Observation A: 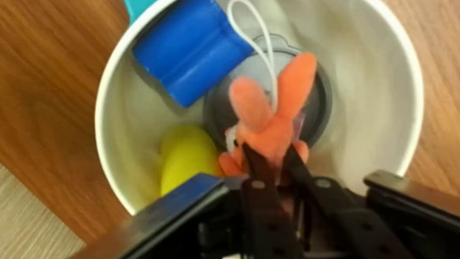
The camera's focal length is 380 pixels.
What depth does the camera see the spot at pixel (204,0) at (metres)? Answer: approximately 0.146 m
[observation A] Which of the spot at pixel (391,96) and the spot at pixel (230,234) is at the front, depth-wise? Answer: the spot at pixel (230,234)
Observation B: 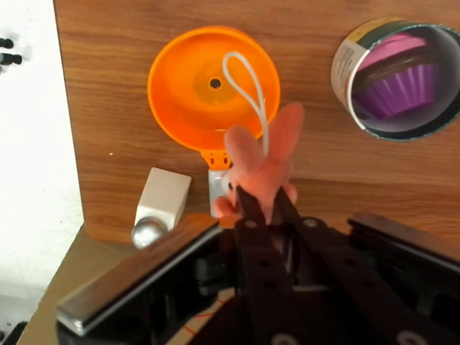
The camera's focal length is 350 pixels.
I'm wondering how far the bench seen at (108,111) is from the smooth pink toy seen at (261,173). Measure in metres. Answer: approximately 0.176 m
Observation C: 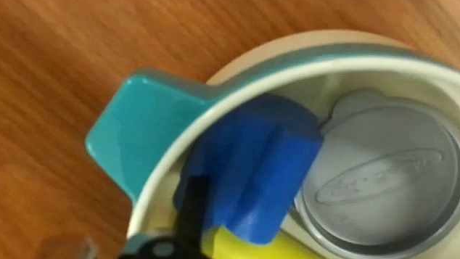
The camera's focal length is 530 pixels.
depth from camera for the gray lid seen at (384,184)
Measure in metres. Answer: approximately 0.197 m
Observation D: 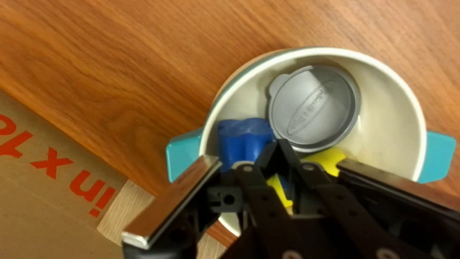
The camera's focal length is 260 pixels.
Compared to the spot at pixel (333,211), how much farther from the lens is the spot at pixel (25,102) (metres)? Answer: approximately 0.106 m
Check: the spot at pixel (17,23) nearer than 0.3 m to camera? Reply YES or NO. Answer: YES
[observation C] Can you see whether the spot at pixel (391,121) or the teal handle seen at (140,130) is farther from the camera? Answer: the spot at pixel (391,121)
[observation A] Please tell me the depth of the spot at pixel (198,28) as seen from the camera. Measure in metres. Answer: approximately 0.149 m
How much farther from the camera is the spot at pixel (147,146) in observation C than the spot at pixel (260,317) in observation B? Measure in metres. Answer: 0.079 m
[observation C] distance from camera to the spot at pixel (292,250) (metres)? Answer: approximately 0.186 m
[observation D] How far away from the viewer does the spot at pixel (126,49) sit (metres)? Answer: approximately 0.185 m
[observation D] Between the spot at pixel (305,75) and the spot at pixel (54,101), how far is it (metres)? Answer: approximately 0.184 m
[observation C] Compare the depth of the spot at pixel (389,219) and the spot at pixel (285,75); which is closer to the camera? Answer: the spot at pixel (285,75)
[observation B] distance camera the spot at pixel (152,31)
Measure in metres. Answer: approximately 0.256 m
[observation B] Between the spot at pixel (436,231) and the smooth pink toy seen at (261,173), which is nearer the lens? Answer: the smooth pink toy seen at (261,173)
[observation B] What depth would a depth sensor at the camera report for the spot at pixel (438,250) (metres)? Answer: approximately 0.116 m
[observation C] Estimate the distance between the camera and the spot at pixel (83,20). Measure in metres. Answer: approximately 0.189 m
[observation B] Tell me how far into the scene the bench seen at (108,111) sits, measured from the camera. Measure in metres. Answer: approximately 0.284 m
